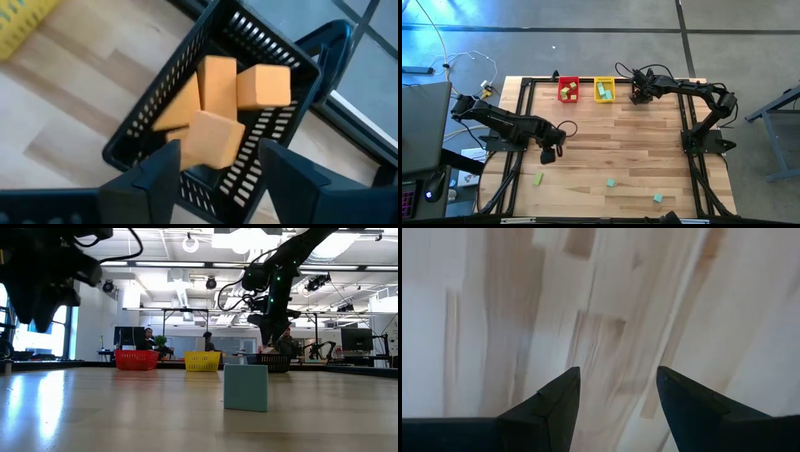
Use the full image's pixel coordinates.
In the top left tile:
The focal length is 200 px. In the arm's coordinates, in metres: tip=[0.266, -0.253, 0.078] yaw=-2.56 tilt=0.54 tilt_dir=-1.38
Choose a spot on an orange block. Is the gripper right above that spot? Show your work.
Orange block: pixel (211, 140)
Going straight down, the gripper lands at: (210, 145)
Gap right in the image ~ 0.001 m
Gap up in the image ~ 0.003 m
Image right, in the arm's axes = (cos(yaw), sin(yaw)) = (cos(-2.56), sin(-2.56)) = (-0.836, -0.549)
Image up, in the arm's axes = (-sin(yaw), cos(yaw)) = (0.549, -0.836)
Move = gap right * image right + gap up * image up = 0.001 * (-0.836, -0.549) + 0.003 * (0.549, -0.836) = (0.001, -0.003) m
Goal = tip + move = (0.266, -0.253) + (0.001, -0.003) = (0.267, -0.256) m
Distance to move = sqrt(0.001**2 + (-0.003)**2) = 0.003 m
Lined up (within 0.02 m)? 0.003 < 0.02, so yes
